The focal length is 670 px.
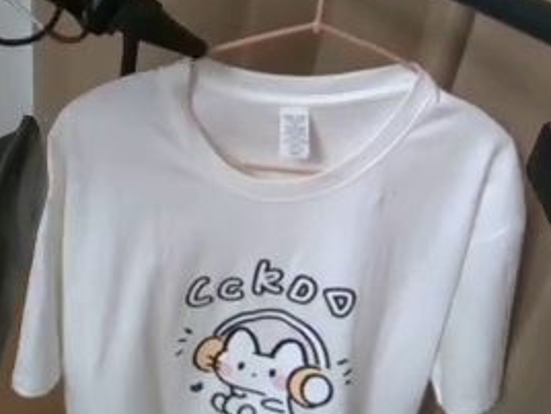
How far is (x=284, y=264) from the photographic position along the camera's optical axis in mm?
686

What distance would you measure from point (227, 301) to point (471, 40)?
1.249 feet

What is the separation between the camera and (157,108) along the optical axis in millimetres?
567

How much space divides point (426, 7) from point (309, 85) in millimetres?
259

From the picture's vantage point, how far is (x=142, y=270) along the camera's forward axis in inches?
25.37

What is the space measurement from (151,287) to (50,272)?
98 mm

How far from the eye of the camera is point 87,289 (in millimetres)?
643

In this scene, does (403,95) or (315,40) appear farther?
(315,40)

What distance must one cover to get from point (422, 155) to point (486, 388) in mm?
283

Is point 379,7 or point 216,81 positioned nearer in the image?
point 216,81

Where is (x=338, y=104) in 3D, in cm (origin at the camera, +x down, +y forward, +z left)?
(-9.2, 59.5, -5.7)

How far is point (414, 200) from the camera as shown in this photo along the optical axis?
2.203ft

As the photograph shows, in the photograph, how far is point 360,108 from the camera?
60.2 cm

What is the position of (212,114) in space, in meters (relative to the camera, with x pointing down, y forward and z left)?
(-0.081, 0.583, 0.054)

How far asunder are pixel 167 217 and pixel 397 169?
0.22 metres

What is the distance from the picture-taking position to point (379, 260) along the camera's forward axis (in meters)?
0.68

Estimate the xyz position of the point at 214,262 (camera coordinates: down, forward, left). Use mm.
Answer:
(54, 665, 59)

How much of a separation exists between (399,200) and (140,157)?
0.844 ft

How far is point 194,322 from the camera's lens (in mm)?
689

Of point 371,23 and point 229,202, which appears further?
point 371,23

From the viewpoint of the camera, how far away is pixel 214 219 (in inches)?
25.06
